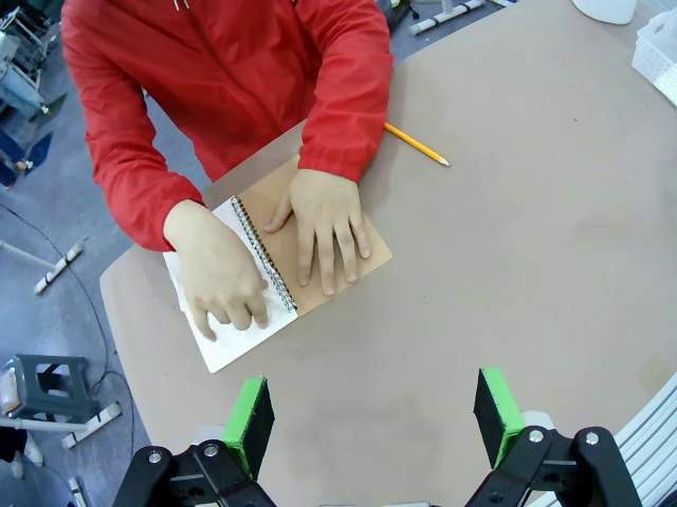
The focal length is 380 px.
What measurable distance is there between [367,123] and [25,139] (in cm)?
385.3

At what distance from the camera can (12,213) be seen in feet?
7.59

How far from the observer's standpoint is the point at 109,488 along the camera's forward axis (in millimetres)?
1388

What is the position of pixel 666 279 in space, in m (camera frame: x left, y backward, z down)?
(-0.414, -0.350, 0.027)

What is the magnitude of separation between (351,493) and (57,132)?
337.7cm

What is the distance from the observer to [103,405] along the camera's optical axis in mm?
1528

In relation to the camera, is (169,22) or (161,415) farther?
(161,415)

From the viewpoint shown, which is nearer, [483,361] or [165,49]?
[483,361]

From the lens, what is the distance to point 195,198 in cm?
44.1

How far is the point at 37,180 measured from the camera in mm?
2310

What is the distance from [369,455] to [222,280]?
252mm

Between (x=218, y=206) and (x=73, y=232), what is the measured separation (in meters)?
2.00

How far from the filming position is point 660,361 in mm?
325

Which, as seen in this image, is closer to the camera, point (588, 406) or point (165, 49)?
point (588, 406)

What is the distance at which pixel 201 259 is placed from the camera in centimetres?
39.3

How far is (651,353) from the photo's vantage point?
0.33 metres

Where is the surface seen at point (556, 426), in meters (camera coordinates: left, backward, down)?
(-0.242, -0.344, 0.185)

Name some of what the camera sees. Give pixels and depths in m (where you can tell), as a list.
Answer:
- table (508,243): 0.424 m
- notebook (238,342): 0.472 m
- basket (658,54)
